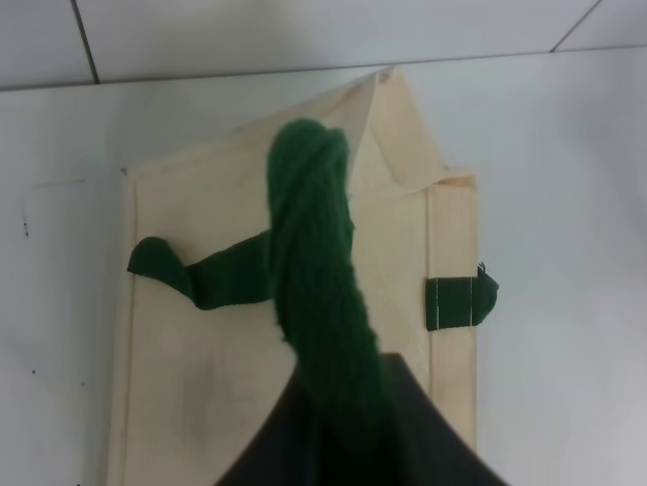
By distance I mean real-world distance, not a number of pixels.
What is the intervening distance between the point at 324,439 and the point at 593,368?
47.4 cm

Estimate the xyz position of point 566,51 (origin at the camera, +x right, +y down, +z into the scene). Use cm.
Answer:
(21.9, -17.2, 56.9)

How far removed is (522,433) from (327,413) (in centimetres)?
43.6

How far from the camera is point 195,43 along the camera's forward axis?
0.452m

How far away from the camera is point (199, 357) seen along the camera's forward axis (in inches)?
16.94

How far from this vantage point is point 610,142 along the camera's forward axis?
560mm

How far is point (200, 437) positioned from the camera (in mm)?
425

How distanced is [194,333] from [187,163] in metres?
0.122

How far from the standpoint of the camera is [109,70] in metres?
0.471

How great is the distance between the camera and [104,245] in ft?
1.522

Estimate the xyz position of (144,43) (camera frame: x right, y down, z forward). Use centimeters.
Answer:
(-12.4, -13.8, 44.2)

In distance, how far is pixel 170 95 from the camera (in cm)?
49.8

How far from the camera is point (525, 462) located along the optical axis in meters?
0.480

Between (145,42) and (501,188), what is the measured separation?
0.301 meters

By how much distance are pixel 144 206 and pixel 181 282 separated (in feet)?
0.256

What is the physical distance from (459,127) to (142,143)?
260 mm

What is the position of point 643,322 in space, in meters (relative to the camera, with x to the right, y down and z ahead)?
(0.267, 0.066, 0.525)

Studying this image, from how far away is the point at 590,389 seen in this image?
503 millimetres
